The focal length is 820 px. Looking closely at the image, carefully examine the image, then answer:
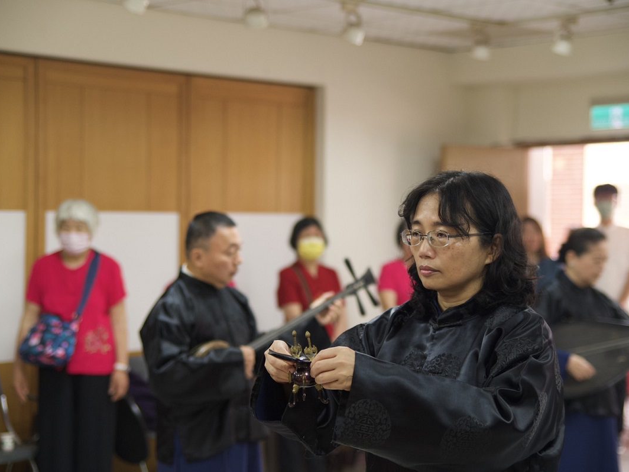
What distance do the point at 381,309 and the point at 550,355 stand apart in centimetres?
490

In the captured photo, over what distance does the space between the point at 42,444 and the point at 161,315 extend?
1720 millimetres

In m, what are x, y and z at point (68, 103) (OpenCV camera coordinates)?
(-1.63, -0.88, 5.48)

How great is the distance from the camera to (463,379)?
6.05 ft

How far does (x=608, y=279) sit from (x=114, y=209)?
3.90 m

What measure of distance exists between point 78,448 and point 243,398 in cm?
159

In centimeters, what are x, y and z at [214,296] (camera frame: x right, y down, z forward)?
(-43, 26, 358)

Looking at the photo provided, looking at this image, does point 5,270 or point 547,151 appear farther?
point 547,151

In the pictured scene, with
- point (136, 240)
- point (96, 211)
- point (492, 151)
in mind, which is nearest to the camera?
point (96, 211)

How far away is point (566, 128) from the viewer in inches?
283

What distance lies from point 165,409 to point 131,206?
102 inches

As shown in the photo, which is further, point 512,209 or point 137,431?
point 137,431

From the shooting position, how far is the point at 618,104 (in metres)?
6.80

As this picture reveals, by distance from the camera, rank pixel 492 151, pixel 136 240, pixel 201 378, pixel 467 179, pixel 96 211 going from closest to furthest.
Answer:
pixel 467 179 < pixel 201 378 < pixel 96 211 < pixel 136 240 < pixel 492 151

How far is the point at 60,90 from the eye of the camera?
17.8 ft

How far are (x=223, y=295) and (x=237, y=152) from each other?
2876 millimetres

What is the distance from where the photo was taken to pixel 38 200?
17.6ft

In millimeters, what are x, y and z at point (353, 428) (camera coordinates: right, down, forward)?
(80, 399, 1710)

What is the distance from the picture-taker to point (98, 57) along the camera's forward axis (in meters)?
5.47

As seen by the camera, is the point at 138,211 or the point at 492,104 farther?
the point at 492,104

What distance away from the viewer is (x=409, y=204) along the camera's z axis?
6.55 feet

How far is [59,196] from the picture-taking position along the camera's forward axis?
5445 millimetres

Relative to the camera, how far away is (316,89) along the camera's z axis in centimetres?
674
